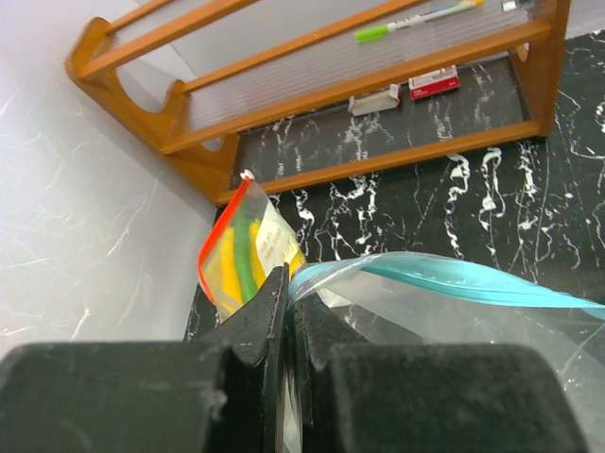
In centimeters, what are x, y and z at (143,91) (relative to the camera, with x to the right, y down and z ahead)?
(-22.5, -20.4, 54.4)

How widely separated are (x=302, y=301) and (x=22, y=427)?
0.263 feet

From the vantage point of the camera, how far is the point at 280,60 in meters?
0.51

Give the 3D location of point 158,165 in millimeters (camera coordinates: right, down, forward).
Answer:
(-213, -98, 573)

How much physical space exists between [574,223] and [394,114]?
290 millimetres

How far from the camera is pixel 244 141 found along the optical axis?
709mm

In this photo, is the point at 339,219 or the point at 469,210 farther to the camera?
the point at 339,219

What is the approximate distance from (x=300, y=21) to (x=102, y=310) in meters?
0.50

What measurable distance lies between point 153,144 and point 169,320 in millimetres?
260

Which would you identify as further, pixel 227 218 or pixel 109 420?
pixel 227 218

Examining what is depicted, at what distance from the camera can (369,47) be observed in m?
0.44

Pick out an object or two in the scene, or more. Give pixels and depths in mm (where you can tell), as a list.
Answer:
- green pen (388, 28): 428 mm
- yellow bananas (227, 269)
- teal zipper strip (454, 278)
- long green pepper (246, 260)

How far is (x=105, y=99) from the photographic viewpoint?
0.44 meters

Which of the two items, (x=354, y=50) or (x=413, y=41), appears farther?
(x=354, y=50)

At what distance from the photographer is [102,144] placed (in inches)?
19.24

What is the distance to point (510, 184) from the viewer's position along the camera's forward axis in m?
0.44

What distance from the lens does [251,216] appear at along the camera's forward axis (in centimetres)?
37.9

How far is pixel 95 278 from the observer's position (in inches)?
18.31
